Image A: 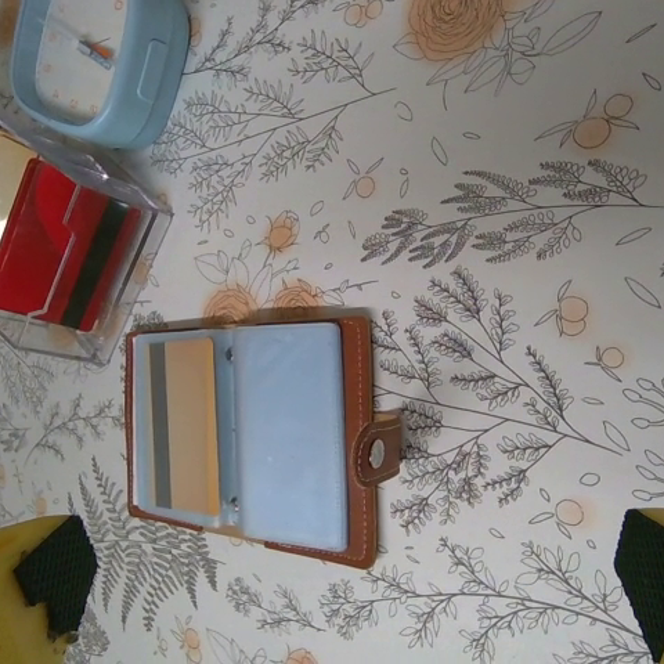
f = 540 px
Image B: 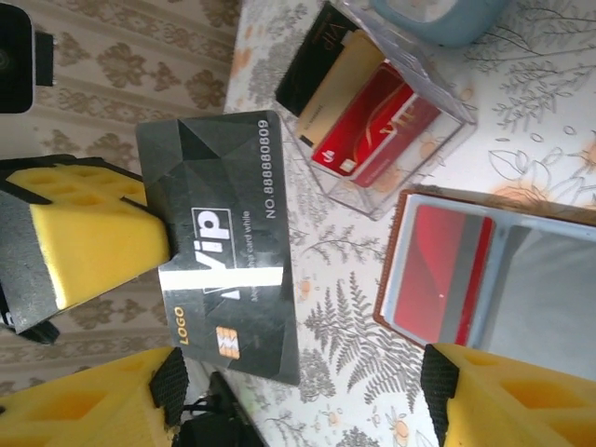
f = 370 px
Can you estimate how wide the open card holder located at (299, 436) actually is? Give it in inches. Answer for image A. 4.2 inches
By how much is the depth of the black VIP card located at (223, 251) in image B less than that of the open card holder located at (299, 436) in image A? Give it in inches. 4.7 inches
